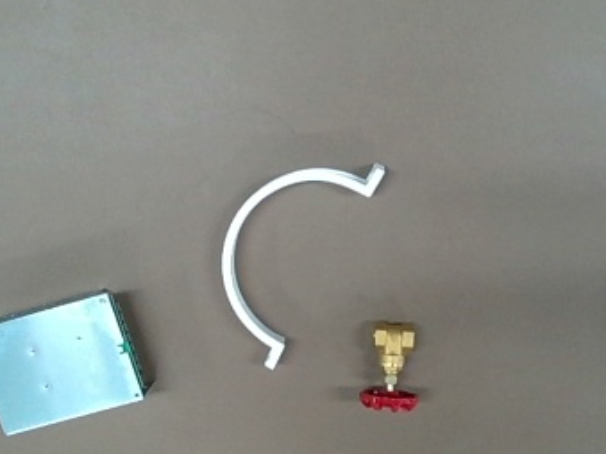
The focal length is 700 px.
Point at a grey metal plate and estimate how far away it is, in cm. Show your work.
Location: (56, 363)
Edge pixels: (40, 309), (71, 417)
Apparent span = sqrt((71 - 40)^2 + (417 - 309)^2) = 112 px
Actual span ≈ 9.8 cm
Distance = focal length * actual span / apparent span = 700 * 9.8 / 112 = 61.3 cm
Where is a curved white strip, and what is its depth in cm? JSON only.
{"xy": [331, 176], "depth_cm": 58.0}
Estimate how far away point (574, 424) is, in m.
0.636
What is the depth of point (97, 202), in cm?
60.3
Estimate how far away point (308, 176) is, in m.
0.585
